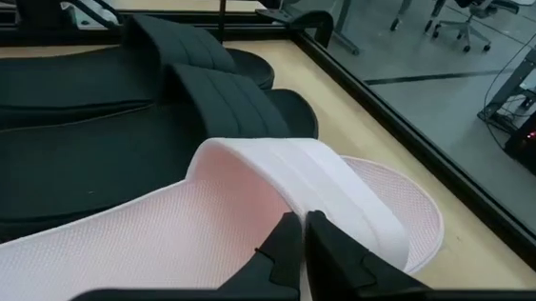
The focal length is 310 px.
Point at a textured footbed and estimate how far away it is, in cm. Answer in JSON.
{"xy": [55, 173], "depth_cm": 17.6}
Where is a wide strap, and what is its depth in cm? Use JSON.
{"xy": [187, 45], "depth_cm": 25.3}
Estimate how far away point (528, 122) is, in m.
1.939
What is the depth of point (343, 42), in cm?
266.2
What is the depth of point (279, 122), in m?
0.214
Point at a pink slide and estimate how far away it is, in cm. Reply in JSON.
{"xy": [176, 240], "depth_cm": 15.4}
